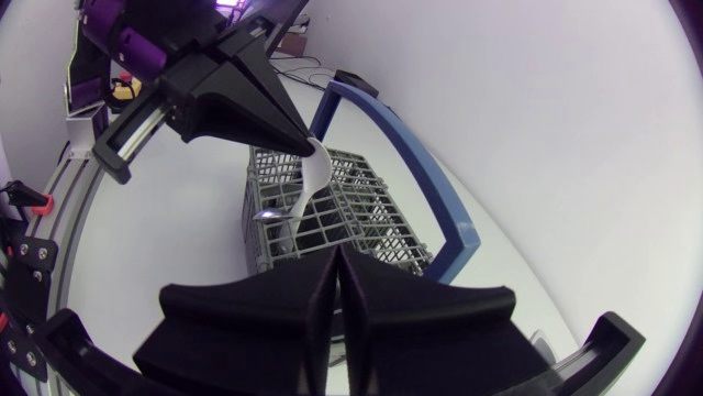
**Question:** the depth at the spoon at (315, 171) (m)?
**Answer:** 0.161 m

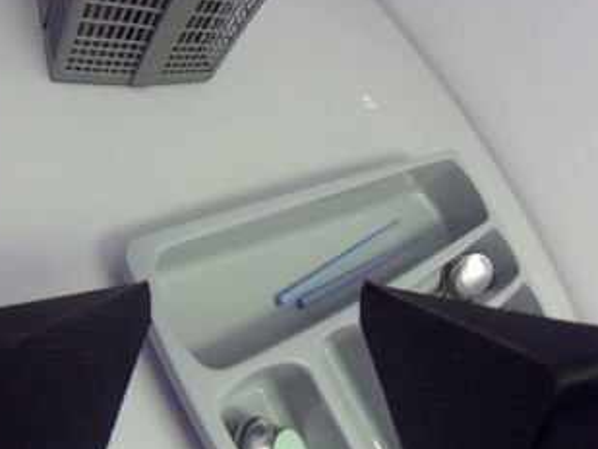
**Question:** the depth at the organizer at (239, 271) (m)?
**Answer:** 0.288 m

